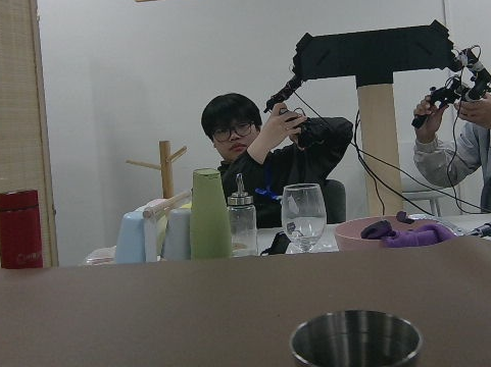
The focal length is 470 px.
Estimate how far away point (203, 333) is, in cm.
46.6
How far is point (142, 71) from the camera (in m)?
2.661
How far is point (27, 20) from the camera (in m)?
1.833
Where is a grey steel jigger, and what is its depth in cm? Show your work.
Position in the image: (342, 338)
Edges: (291, 338), (422, 338)
Size in pixels = 422 - 291 = 131 px
Actual size ~ 4.8 cm
Distance from the camera = focal length * actual size / size in pixels = 470 * 4.8 / 131 = 17.2 cm
